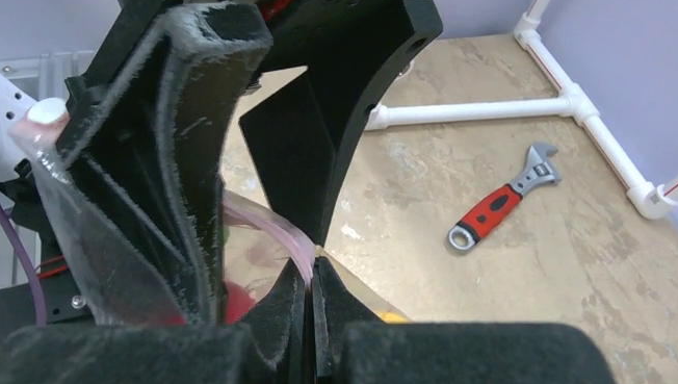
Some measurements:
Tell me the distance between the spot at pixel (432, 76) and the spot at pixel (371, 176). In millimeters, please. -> 241
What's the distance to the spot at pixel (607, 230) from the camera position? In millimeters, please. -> 622
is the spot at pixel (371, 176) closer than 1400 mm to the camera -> yep
